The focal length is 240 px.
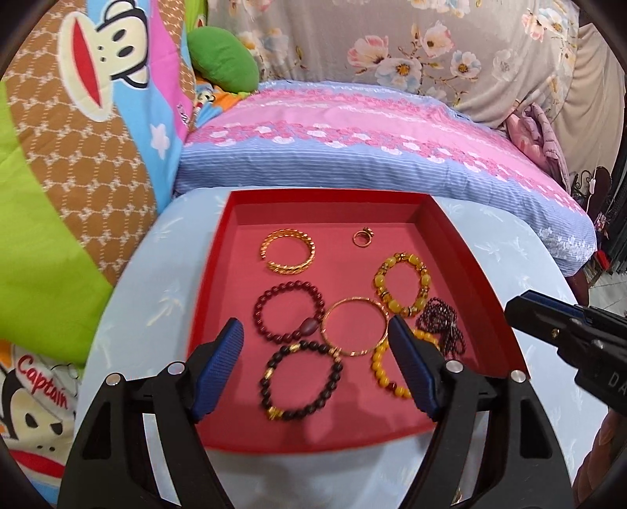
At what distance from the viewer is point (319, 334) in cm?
19.3

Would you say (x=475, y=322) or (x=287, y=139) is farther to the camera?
(x=287, y=139)

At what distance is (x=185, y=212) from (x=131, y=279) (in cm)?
12.4

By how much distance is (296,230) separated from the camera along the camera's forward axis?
268 millimetres

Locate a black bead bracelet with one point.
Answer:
(300, 380)

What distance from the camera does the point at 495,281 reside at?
9.39 inches

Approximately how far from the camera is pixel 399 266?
24.9 centimetres

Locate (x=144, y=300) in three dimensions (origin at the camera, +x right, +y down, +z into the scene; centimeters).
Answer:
(-17.3, 4.7, 20.0)

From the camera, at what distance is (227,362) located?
90 millimetres

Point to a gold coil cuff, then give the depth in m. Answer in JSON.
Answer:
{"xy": [288, 251], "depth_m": 0.258}

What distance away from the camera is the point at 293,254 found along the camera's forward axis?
25.5 centimetres

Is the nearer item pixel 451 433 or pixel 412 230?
pixel 451 433

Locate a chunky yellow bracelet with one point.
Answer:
[402, 284]

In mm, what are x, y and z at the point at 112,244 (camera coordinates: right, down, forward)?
(-232, -11, 207)

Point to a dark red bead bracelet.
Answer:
(290, 309)

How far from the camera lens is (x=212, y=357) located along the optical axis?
3.14 inches

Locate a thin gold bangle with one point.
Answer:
(353, 327)

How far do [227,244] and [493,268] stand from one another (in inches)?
12.89

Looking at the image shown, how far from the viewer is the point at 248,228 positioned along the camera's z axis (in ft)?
0.912

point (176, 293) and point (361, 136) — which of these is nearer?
point (176, 293)

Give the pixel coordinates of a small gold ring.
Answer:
[363, 237]

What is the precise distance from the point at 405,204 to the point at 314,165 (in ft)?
0.557

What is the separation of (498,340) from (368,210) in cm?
20.4
